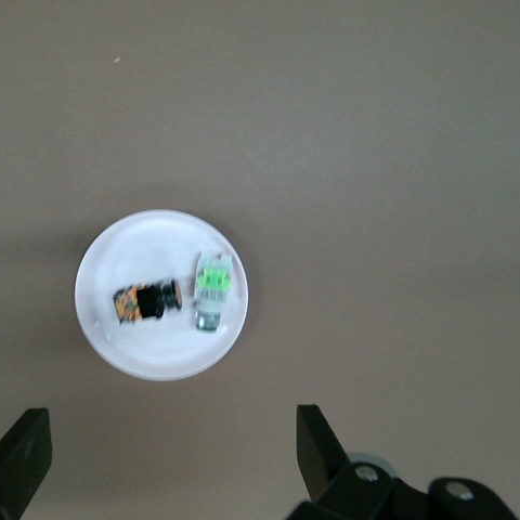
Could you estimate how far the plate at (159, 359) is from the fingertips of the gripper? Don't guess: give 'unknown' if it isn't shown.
12.3 inches.
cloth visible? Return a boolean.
False
